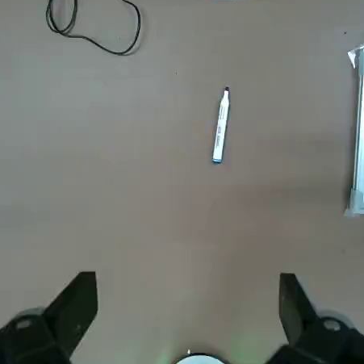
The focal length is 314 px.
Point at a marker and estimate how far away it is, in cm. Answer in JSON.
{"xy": [222, 127], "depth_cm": 56.7}
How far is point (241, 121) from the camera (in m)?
0.571
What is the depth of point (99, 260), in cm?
63.1
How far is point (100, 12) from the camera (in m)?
0.540
